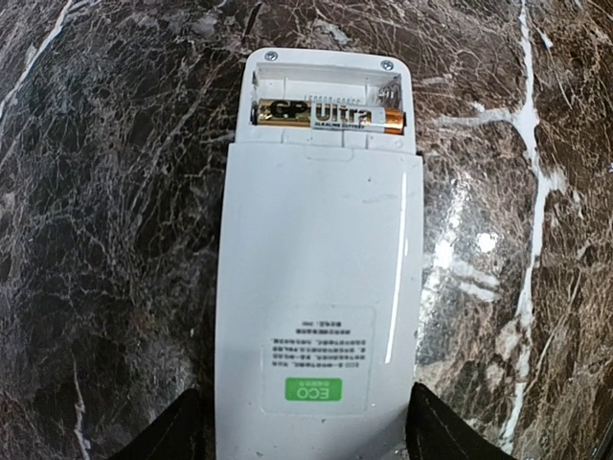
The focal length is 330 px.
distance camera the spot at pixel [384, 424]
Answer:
approximately 7.9 cm
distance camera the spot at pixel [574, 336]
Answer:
approximately 9.7 cm
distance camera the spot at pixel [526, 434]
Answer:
approximately 9.3 cm
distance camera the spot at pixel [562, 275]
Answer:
approximately 9.9 cm
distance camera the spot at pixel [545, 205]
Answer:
approximately 10.1 cm
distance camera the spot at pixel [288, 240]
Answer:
approximately 8.3 cm
